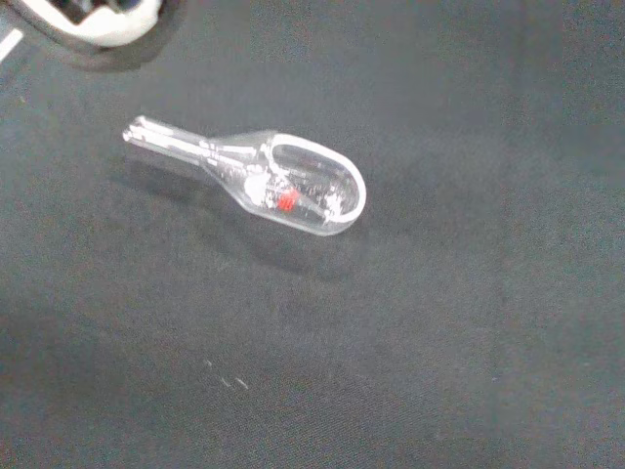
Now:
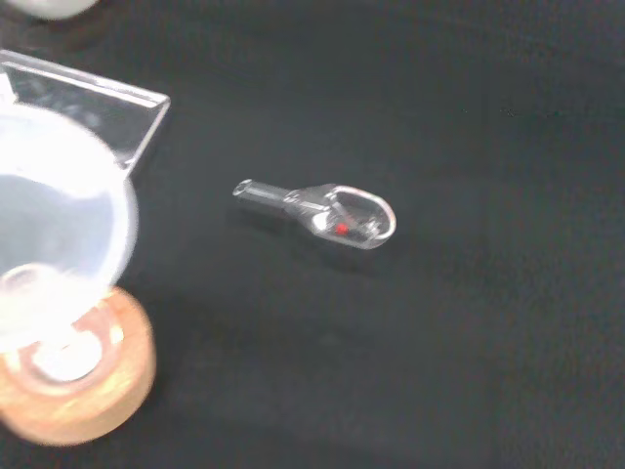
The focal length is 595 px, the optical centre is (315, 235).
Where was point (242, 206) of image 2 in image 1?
[135, 157]
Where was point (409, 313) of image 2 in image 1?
[377, 341]
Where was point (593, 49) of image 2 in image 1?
out of view
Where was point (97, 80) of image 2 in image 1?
out of view
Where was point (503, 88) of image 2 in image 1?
[543, 15]
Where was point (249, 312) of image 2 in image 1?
[116, 329]
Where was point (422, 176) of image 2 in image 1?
[418, 130]
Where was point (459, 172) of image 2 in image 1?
[473, 128]
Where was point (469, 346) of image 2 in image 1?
[466, 400]
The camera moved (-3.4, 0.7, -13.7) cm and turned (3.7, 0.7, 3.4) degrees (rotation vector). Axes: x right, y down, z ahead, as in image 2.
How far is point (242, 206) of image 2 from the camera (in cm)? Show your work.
Same point in image 1: (135, 157)
Lens distortion: small
Corrected for the turn = (135, 157) rotated by (-3.7, -0.7, -3.4) degrees = (125, 207)
Parallax in x = 125 - 242 = -117 px
Pixels from centre = 125 - 315 = -190 px
Depth = (focal length × move right - pixels from centre × move ahead) / parallax = (595 × (-3.4) - (-190) × (-13.7)) / (-117) = (-2023 - 2603) / (-117) = -4626 / (-117) = 39.5 cm
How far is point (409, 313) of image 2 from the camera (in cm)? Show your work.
Same point in image 1: (377, 341)
Lens distortion: small
Corrected for the turn = (377, 341) rotated by (-3.7, -0.7, -3.4) degrees = (378, 377)
Parallax in y = 377 - 313 = 64 px
Pixels from centre = 377 - 235 = 142 px
Depth = (focal length × move down - pixels from centre × move ahead) / parallax = (595 × 0.7 - 142 × (-13.7)) / 64 = (416.5 - (-1945.4)) / 64 = 2361.9 / 64 = 36.9 cm
